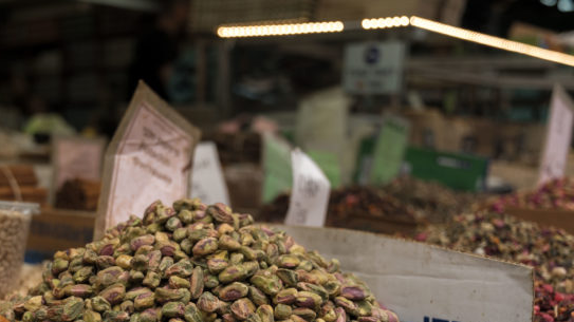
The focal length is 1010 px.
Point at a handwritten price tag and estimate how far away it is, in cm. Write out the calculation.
Location: (557, 136)
Opposite edges: (549, 180), (563, 89)
Size in pixels = √((563 - 549)² + (180 - 89)²) = 92 px
Real size ≈ 13.0 cm
Depth = focal length × real size / size in pixels = 1010 × 13.0 / 92 = 142.7 cm
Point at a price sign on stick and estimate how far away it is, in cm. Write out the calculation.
Location: (145, 159)
Opposite edges: (98, 238), (169, 107)
Size in pixels = √((169 - 98)² + (238 - 107)²) = 149 px
Real size ≈ 13.8 cm
Depth = focal length × real size / size in pixels = 1010 × 13.8 / 149 = 93.5 cm
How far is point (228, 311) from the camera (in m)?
0.744
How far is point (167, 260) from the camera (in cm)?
76.8
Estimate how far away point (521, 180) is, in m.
1.903
